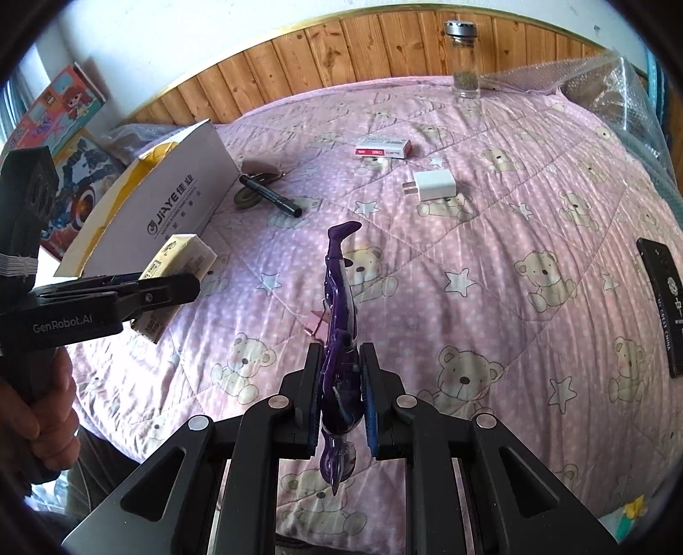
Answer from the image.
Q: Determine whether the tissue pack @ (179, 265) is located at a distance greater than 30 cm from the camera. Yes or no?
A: no
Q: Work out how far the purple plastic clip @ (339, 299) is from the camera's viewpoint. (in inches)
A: About 4.3 in.
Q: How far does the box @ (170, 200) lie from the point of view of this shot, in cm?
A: It's 27.8 cm away.
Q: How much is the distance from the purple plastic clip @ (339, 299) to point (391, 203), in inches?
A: Roughly 7.7 in.
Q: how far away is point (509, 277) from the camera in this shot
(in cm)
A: It's roughly 18.9 cm from the lens.
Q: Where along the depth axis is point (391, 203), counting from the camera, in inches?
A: It's about 10.7 in away.
